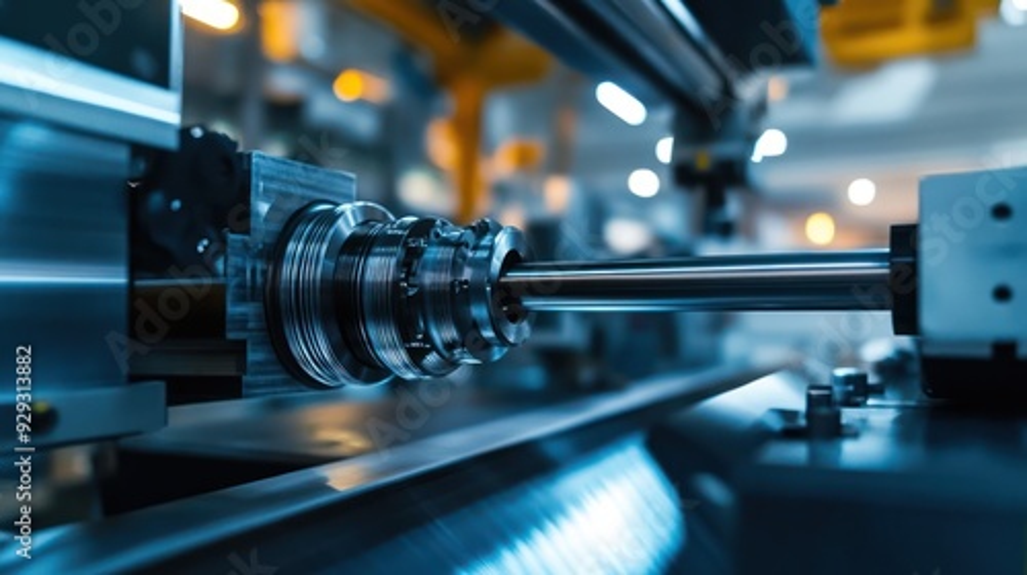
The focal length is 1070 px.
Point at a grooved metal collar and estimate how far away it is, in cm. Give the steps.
Position in the image: (389, 294)
Endpoints: (265, 296), (518, 309)
Apparent size = sqrt((518 - 265)^2 + (309 - 296)^2) = 253 px
Actual size: about 17.2 cm
Distance from the camera = focal length * actual size / apparent size = 1070 * 17.2 / 253 = 72.7 cm
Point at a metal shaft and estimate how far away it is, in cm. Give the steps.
Position in the image: (705, 284)
Endpoints: (500, 288), (886, 280)
Apparent size = sqrt((886 - 500)^2 + (288 - 280)^2) = 386 px
Actual size: about 25.9 cm
Distance from the camera = focal length * actual size / apparent size = 1070 * 25.9 / 386 = 71.8 cm
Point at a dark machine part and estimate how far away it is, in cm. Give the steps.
Position in the image: (187, 206)
Endpoints: (155, 278), (218, 134)
Apparent size = sqrt((218 - 155)^2 + (278 - 134)^2) = 157 px
Actual size: about 10.3 cm
Distance from the camera = focal length * actual size / apparent size = 1070 * 10.3 / 157 = 70.2 cm
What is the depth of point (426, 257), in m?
0.720
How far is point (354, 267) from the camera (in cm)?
73.2
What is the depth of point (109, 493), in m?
0.898
